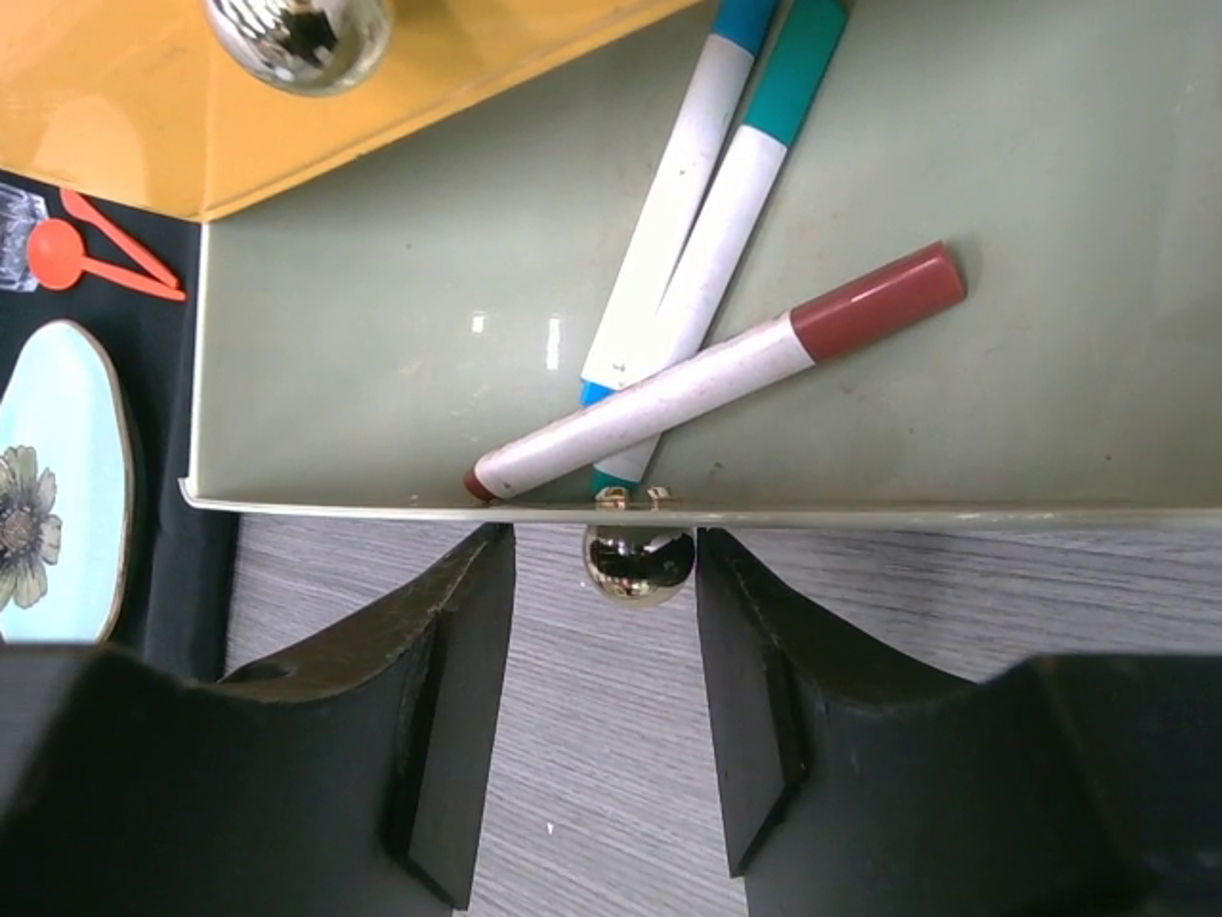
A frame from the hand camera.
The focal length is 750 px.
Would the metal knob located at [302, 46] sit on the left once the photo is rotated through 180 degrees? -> no
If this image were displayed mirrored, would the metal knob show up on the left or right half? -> right
